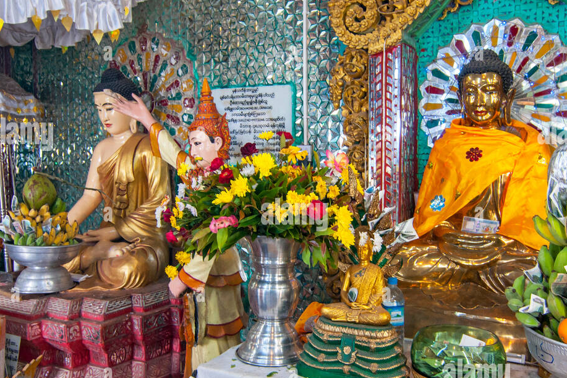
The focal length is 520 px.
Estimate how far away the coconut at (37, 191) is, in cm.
326.8
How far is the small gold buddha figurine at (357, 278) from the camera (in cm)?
206.6
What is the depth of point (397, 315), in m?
2.26
